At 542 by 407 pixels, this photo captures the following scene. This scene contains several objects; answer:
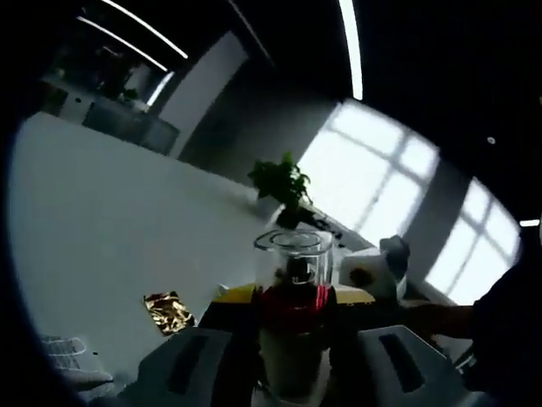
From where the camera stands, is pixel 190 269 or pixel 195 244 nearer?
pixel 190 269

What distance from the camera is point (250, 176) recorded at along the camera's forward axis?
41.89 inches

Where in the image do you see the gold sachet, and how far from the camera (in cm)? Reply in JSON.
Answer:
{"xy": [170, 313], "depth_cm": 19.3}

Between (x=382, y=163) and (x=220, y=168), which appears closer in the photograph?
(x=382, y=163)

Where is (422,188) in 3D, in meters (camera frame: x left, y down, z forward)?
(-1.912, -0.209, 1.761)

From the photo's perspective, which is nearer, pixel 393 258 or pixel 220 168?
pixel 393 258

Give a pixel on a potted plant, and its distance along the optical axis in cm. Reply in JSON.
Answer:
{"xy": [283, 190], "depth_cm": 99.2}

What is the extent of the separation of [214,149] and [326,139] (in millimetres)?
1795

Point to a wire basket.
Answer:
(69, 363)

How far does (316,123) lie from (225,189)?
1.861 m

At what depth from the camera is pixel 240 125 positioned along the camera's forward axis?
2.766 meters

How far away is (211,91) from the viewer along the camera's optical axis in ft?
7.416

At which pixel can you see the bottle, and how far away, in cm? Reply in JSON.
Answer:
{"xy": [290, 363], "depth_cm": 8.3}

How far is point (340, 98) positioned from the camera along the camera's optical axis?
228.0cm

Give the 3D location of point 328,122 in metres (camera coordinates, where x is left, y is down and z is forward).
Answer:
(-0.784, -1.148, 2.322)

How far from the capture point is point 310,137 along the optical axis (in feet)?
7.835

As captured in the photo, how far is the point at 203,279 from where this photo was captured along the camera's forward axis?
1.004 feet

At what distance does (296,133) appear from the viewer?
2459 mm

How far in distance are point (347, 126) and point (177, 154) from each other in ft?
8.343

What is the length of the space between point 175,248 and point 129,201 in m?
0.182

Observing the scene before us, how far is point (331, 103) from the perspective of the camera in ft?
7.634
